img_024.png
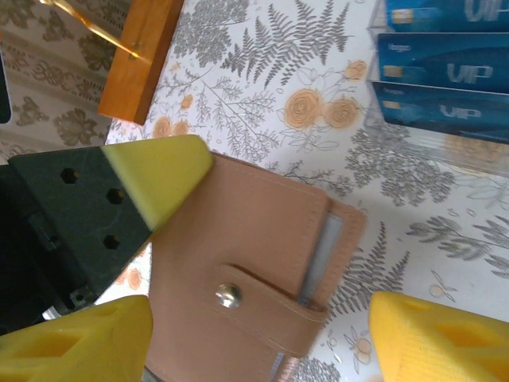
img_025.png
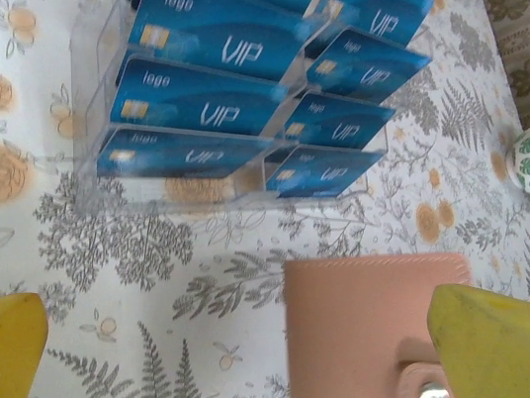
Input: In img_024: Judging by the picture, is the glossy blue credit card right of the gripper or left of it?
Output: right
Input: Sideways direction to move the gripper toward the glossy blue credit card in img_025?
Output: left
